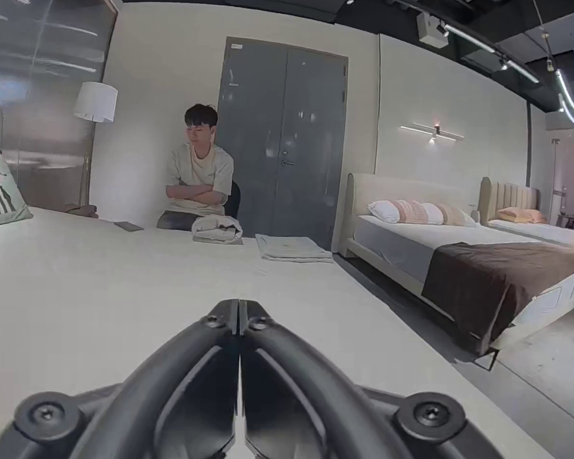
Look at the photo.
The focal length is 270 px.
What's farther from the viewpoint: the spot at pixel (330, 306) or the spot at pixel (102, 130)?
The spot at pixel (102, 130).
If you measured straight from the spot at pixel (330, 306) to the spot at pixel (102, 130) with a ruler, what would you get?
Approximately 2.85 m.
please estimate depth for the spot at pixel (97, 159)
Approximately 2.34 m.
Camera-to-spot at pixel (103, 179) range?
Approximately 2.40 m.
